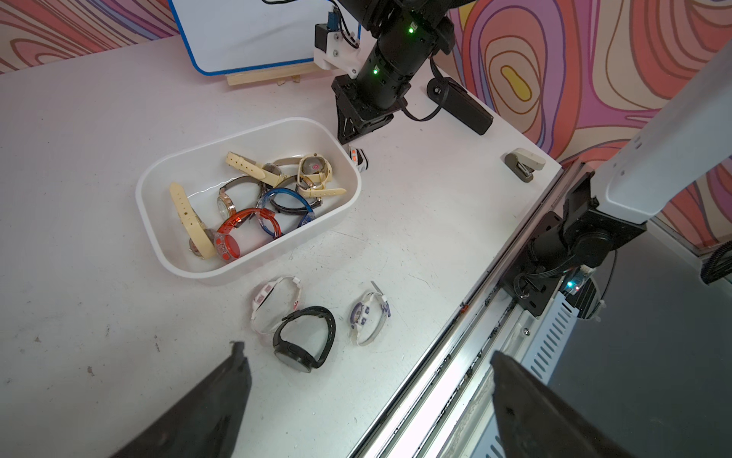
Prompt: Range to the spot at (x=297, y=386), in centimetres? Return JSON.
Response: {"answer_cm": 28.3}

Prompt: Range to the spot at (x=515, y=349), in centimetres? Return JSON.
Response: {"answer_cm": 34.8}

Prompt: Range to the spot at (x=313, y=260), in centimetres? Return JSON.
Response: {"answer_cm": 35.1}

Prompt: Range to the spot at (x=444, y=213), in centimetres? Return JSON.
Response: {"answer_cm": 43.2}

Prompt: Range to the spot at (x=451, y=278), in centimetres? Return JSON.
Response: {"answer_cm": 37.9}

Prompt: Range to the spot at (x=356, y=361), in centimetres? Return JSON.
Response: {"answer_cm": 30.6}

